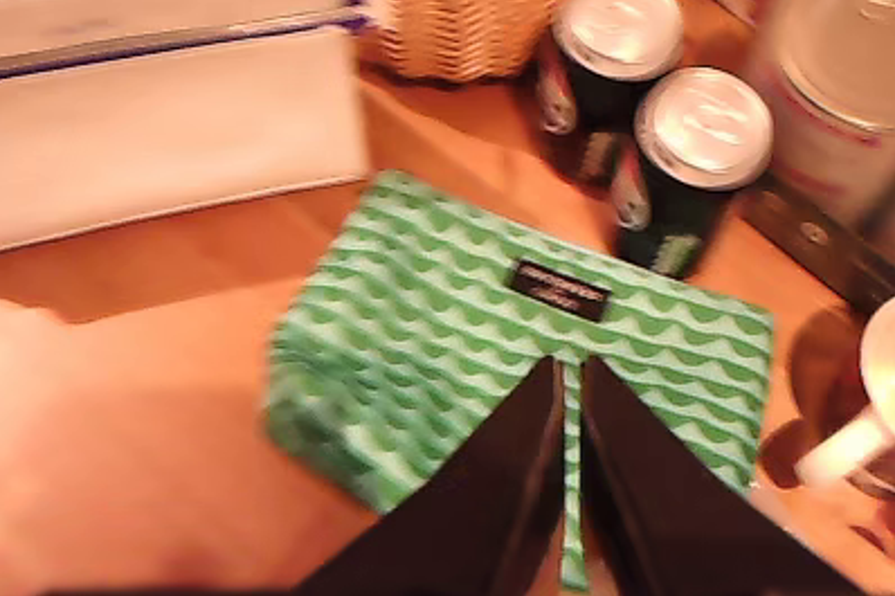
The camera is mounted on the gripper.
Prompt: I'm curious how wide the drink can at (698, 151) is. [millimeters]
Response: Best guess: 50 millimetres.

